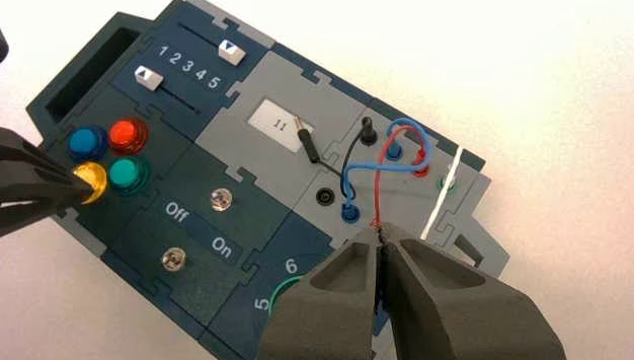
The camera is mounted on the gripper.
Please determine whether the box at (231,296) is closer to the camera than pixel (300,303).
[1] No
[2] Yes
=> 1
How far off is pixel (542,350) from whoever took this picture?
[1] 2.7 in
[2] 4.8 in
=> 1
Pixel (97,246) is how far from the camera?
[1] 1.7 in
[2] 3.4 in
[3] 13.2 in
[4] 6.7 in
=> 3
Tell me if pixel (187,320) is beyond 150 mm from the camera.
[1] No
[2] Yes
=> 2
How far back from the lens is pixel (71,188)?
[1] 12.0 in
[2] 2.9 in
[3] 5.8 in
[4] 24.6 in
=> 1
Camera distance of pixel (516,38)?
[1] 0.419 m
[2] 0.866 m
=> 1
